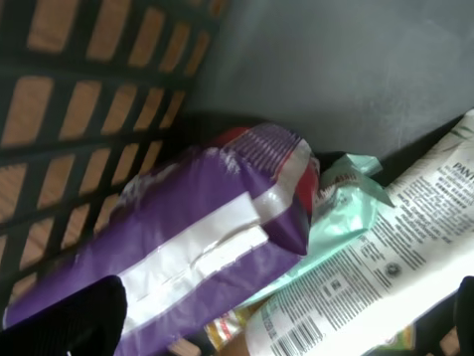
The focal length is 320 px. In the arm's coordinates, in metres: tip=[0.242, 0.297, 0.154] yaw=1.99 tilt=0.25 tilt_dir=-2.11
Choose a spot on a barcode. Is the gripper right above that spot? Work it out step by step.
Barcode: pixel (304, 336)
Going straight down, the gripper lands at: (288, 268)
Offset right in the picture ~ 0.003 m
Offset up in the picture ~ -0.059 m
Picture right, in the arm's axes = (cos(yaw), sin(yaw)) = (cos(1.99), sin(1.99)) = (-0.407, 0.913)
Picture up, in the arm's axes = (-sin(yaw), cos(yaw)) = (-0.913, -0.407)
Move = offset right * picture right + offset up * picture up = 0.003 * (-0.407, 0.913) + (-0.059) * (-0.913, -0.407) = (0.053, 0.027) m
Target = tip + move = (0.242, 0.297) + (0.053, 0.027) = (0.295, 0.324) m
Distance to move = sqrt(0.053**2 + 0.027**2) = 0.059 m
Lined up (within 0.02 m)? 0.059 >= 0.02, so no
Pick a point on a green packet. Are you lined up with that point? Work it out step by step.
Green packet: pixel (353, 195)
Going straight down, the gripper lands at: (288, 268)
Offset right in the picture ~ 0.024 m
Offset up in the picture ~ 0.011 m
Picture right, in the arm's axes = (cos(yaw), sin(yaw)) = (cos(1.99), sin(1.99)) = (-0.407, 0.913)
Picture up, in the arm's axes = (-sin(yaw), cos(yaw)) = (-0.913, -0.407)
Move = offset right * picture right + offset up * picture up = 0.024 * (-0.407, 0.913) + 0.011 * (-0.913, -0.407) = (-0.020, 0.017) m
Target = tip + move = (0.242, 0.297) + (-0.020, 0.017) = (0.222, 0.314) m
Distance to move = sqrt((-0.020)**2 + 0.017**2) = 0.026 m
Lined up (within 0.02 m)? 0.026 >= 0.02, so no
